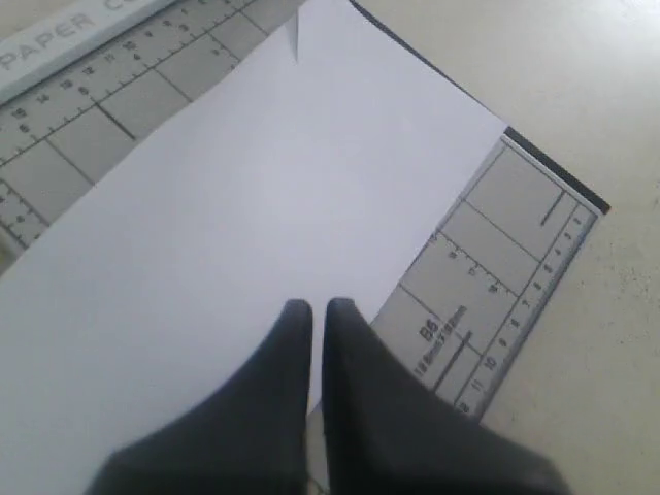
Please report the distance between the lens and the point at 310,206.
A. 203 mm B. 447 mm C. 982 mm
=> A
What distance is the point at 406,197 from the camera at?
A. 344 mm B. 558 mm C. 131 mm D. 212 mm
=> D
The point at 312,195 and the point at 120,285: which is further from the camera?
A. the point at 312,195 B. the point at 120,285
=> A
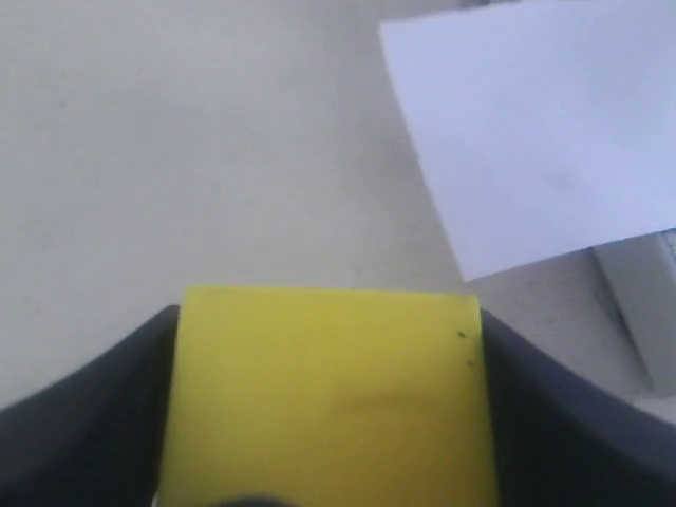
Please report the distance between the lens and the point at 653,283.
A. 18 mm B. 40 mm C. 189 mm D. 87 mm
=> C
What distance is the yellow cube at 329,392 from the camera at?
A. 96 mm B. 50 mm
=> A
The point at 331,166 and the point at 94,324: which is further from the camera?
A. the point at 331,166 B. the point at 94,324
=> A
